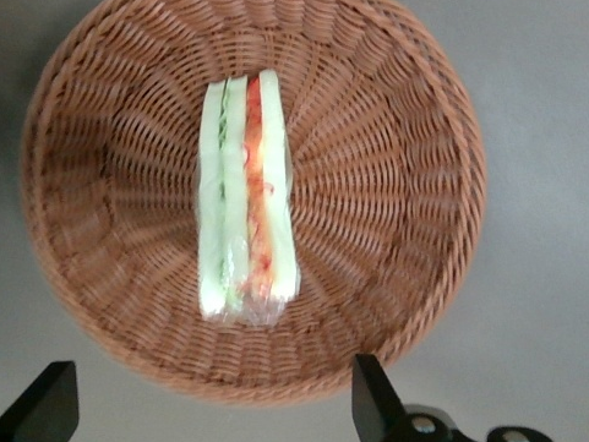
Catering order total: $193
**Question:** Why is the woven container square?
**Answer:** It isn't square; the woven container is round.

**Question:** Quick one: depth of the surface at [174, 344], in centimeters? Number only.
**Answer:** 34.9

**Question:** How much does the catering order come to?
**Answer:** The catering order comes to $193.

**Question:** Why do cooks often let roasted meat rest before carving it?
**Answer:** Resting helps the meat hold on to its juices when it is cut.

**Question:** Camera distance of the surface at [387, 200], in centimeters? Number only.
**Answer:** 34.2

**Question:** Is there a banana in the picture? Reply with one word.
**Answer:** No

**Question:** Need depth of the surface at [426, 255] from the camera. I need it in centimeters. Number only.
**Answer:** 32.7

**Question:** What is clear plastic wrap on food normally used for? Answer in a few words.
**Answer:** Keeping food fresh and covered

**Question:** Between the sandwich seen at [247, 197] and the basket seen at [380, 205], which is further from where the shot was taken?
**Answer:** basket

